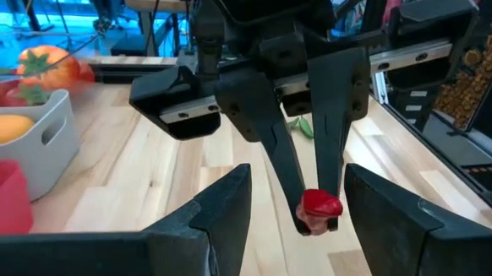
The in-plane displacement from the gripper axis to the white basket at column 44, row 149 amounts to 263mm to the left and 67mm down.
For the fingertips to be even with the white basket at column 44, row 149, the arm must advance 176mm.
